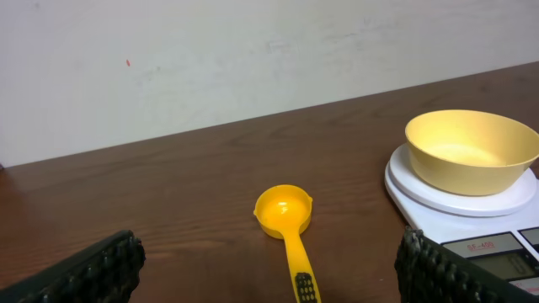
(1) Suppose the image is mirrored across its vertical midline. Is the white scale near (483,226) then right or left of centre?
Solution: left
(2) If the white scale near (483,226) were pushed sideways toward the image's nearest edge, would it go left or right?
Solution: right
